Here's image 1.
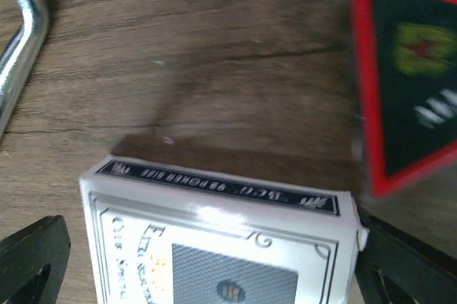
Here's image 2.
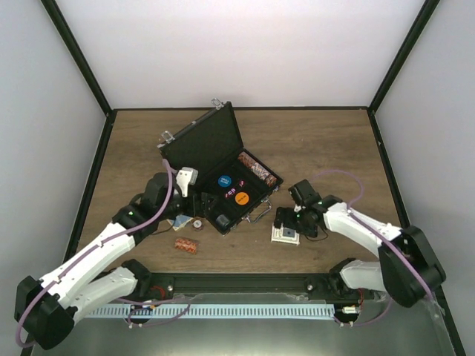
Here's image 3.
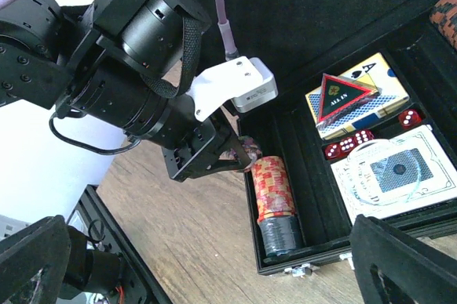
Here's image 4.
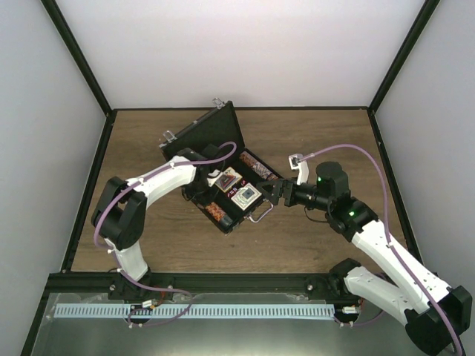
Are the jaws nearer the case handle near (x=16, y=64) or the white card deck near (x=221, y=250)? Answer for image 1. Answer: the white card deck
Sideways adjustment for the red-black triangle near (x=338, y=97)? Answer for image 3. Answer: 5.4 in to the right
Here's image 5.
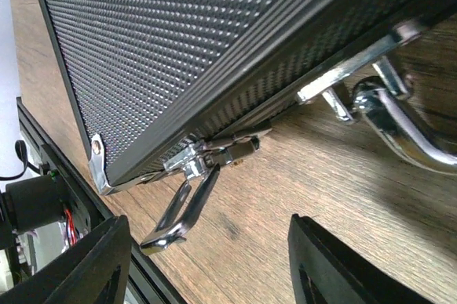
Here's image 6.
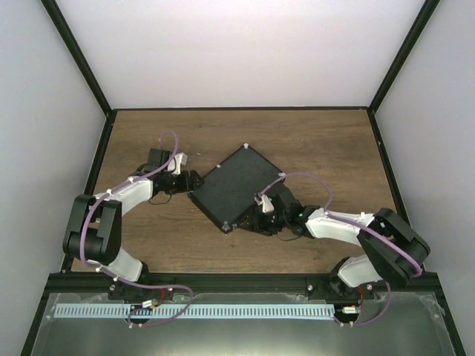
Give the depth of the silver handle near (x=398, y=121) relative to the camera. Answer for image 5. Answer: ~3.0 in
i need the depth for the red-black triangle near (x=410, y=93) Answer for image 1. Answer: ~2.9 in
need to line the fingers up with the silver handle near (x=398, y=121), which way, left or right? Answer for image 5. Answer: right
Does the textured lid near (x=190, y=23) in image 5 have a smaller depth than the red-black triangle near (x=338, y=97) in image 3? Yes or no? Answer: yes
